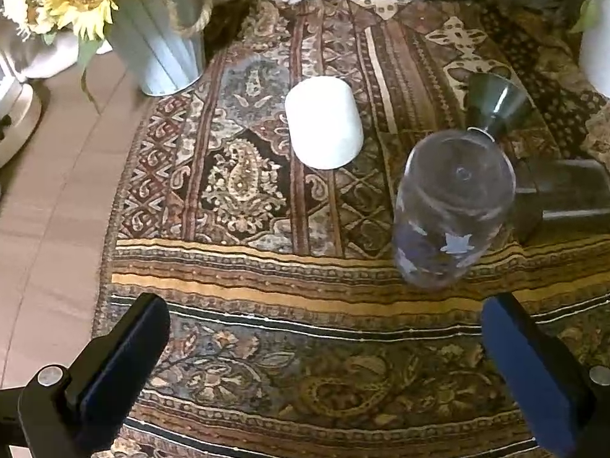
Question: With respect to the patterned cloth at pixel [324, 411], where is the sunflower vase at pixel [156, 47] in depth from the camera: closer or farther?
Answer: farther

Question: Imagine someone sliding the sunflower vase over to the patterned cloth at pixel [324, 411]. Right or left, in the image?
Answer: right

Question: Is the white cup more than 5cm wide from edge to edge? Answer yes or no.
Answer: yes

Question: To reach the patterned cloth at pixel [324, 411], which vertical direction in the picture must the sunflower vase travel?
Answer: down

